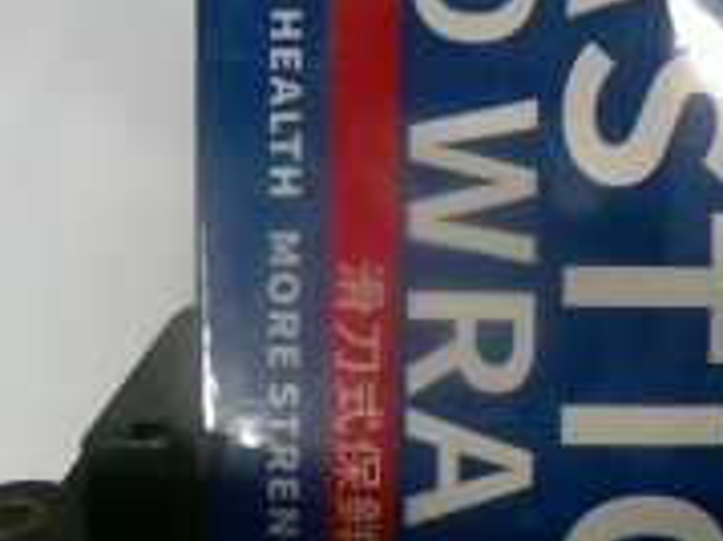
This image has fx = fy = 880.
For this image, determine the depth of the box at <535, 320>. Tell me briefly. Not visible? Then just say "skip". The camera is 0.059 m from the box at <535, 320>.
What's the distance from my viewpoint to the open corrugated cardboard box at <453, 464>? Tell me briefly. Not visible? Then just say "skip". skip
